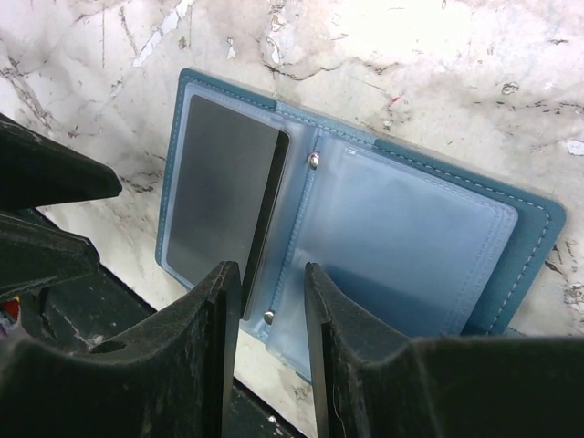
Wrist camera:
Input: Report the depth value at the point at (320,74). Give it in inches.
Output: roughly 5.6 inches
Input: Tell me the distance from the viewpoint to the point at (325,199). Give it in inches.
Output: roughly 5.6 inches
Input: Compare the point at (568,275) with the point at (45,21): which one is closer to the camera?
Output: the point at (568,275)
Input: Report the point-to-point distance between the point at (45,21) and the point at (40,383). Give it in inches.
Output: roughly 11.1 inches
Input: Going by depth from the camera, is the point at (437,332) the nearer one relative to the point at (40,383)? True or false?
Output: false
Input: So how far away from us is the point at (543,170) in this picture? Give it in inches.
Output: roughly 4.3 inches
